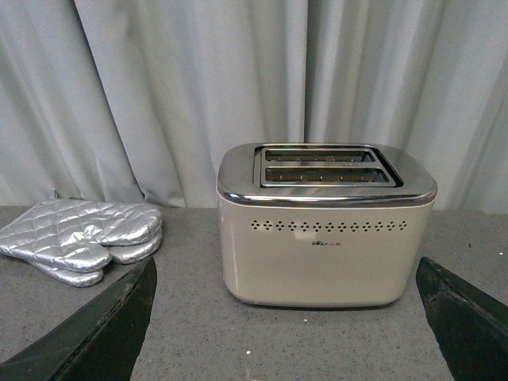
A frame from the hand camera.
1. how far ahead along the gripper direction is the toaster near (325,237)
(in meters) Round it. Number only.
0.20
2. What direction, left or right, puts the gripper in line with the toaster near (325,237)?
right
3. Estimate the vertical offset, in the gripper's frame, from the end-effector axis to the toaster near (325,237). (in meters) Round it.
down 0.15
